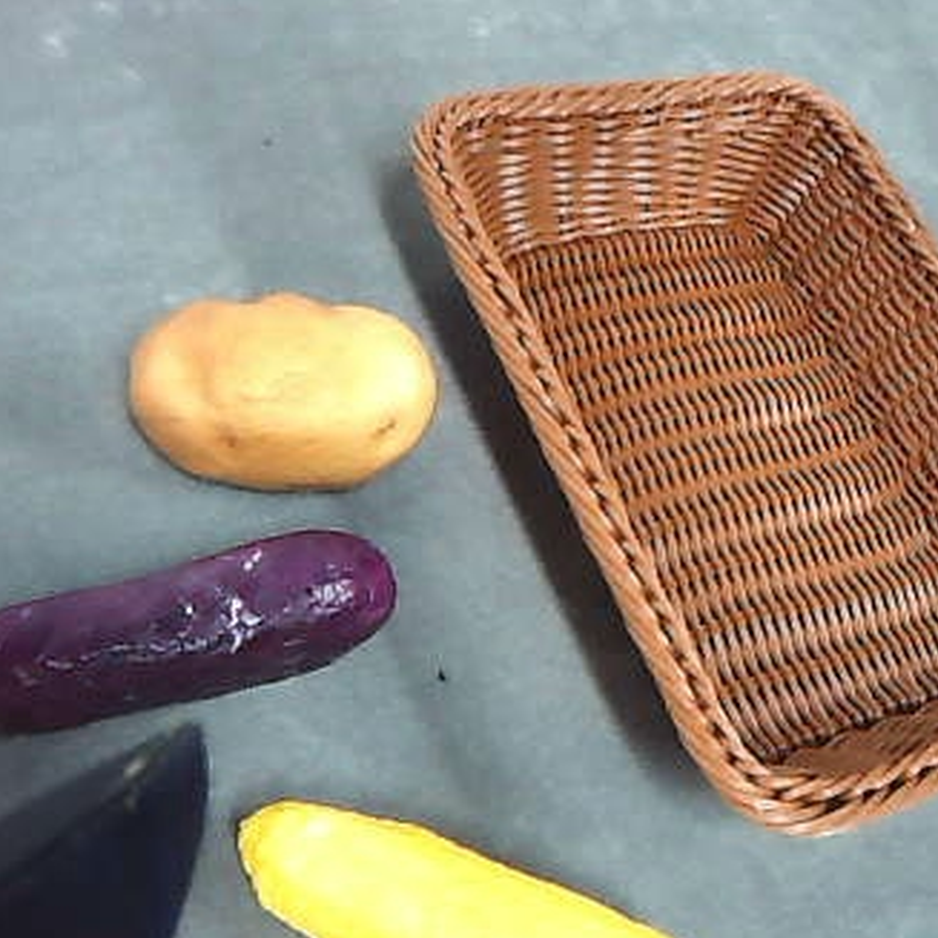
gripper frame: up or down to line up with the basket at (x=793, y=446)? down
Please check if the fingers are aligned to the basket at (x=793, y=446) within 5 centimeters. no
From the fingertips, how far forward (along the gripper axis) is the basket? approx. 37.1 centimeters
